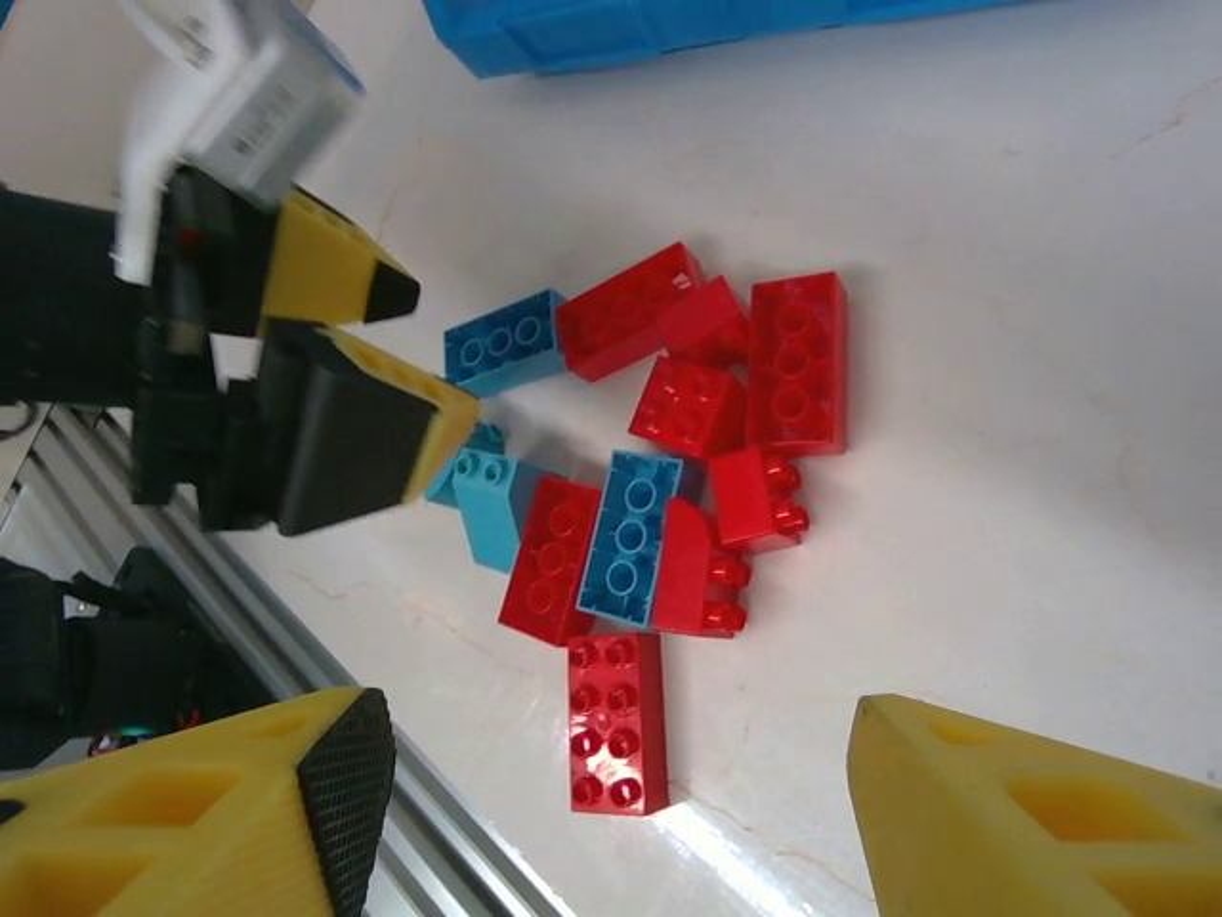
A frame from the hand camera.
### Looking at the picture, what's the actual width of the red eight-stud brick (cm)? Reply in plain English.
3.5 centimeters

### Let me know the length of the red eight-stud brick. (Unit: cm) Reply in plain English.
Roughly 6.3 centimeters.

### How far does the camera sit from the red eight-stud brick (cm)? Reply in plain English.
27.6 centimeters, roughly.

